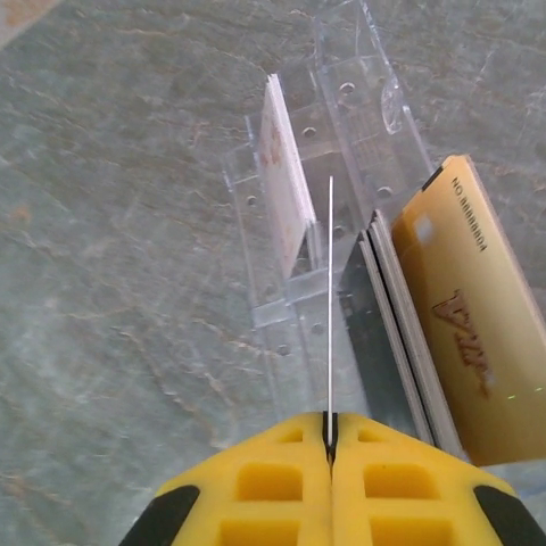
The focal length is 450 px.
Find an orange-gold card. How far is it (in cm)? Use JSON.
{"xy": [515, 406], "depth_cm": 11.8}
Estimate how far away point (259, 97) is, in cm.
31.2
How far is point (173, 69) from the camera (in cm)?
33.8
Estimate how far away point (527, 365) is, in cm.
11.4
